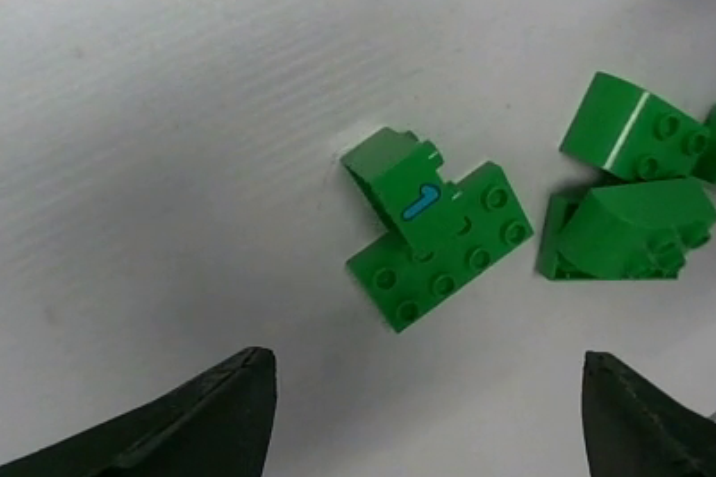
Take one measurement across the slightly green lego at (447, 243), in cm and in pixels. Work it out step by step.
Real span ≈ 6.3 cm
Edges: (372, 297), (515, 195)
Span in the image = √((515 − 372)² + (297 − 195)²) = 176 px
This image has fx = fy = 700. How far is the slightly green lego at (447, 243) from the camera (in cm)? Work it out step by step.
Distance from the camera = focal length × real span ÷ span in the image = 700 × 6.3 ÷ 176 = 25.1 cm
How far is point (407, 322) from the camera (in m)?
0.250
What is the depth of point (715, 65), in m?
0.277
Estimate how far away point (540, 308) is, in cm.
28.7
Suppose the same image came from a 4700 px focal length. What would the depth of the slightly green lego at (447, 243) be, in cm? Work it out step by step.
Distance from the camera = focal length × real span ÷ span in the image = 4700 × 6.3 ÷ 176 = 168.2 cm
